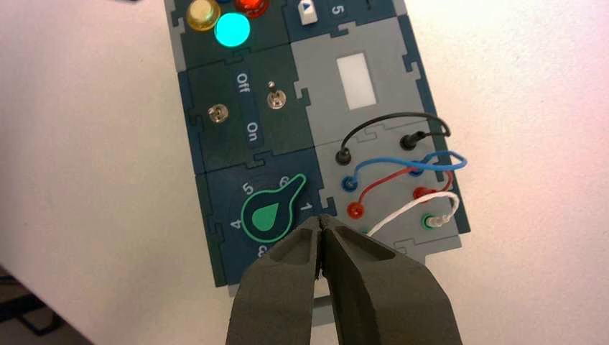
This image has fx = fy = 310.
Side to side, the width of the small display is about 25 millimetres.
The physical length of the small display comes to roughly 48 millimetres.
